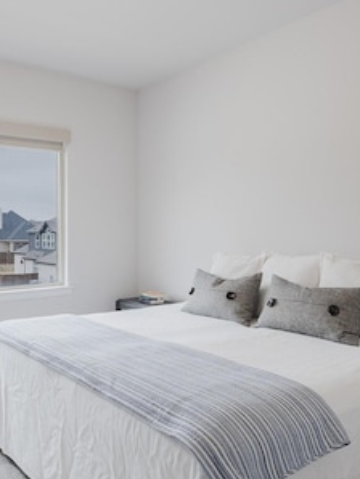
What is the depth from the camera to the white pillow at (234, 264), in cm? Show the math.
Edges: (210, 266), (262, 266)
Physical size parallel to the image plane ≈ 35.8 cm
Apparent size = 262 - 210 = 52 px
Focal length ≈ 470 px
Depth = focal length × physical size / apparent size = 470 × 35.8 / 52 = 323.6 cm
